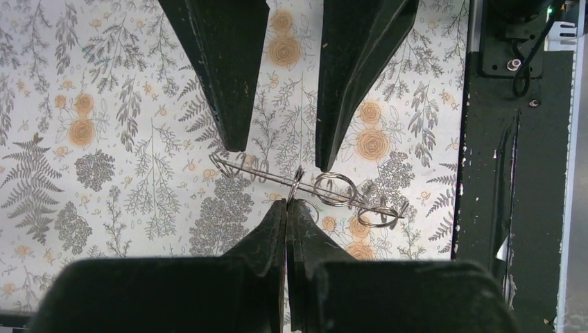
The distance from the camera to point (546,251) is 355 millimeters.
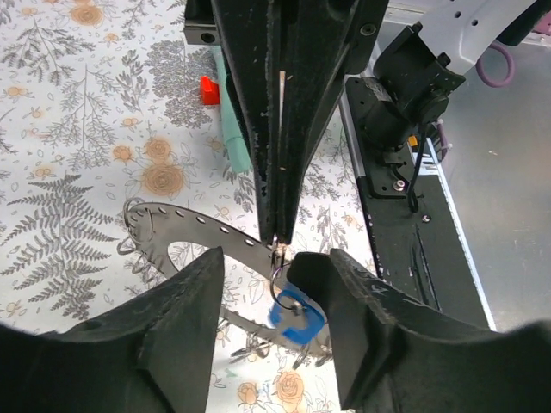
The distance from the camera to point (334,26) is 101 millimeters.
